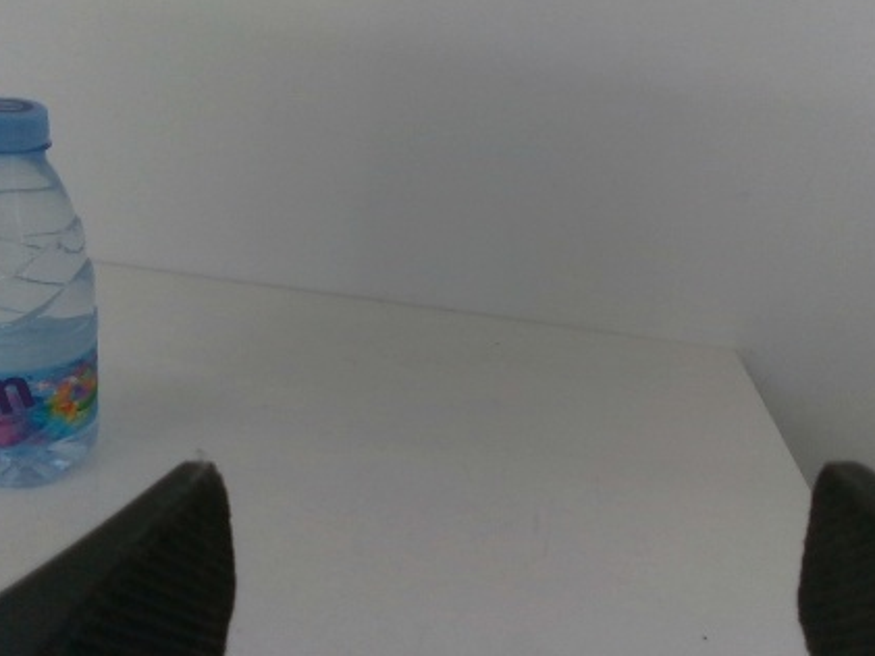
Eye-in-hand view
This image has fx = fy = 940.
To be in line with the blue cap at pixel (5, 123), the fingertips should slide 0.187 metres left.
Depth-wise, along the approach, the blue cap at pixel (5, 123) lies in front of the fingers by 0.263 metres.
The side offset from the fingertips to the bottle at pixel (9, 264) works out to 0.191 metres left.
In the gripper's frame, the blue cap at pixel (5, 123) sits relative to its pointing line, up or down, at 0.005 metres up.
